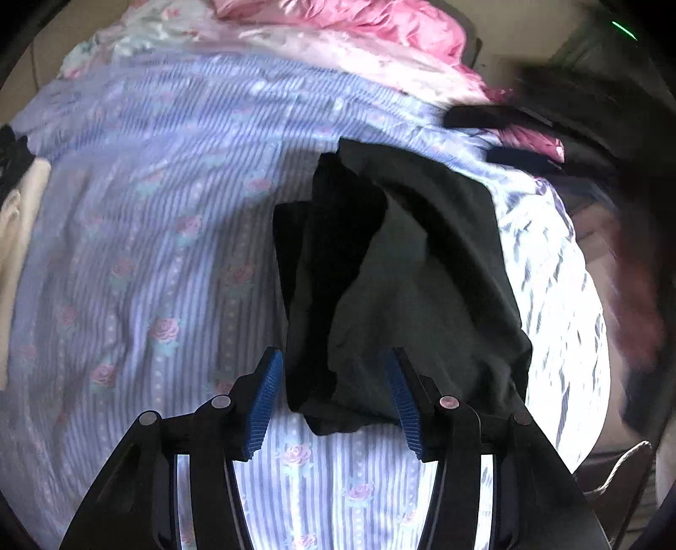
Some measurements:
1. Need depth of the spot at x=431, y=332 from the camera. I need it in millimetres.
197
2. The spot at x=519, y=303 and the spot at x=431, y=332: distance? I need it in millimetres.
222
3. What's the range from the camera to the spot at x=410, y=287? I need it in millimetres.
198
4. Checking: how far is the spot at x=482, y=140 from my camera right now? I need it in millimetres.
449
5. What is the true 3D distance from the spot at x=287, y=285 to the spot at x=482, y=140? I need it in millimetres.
561
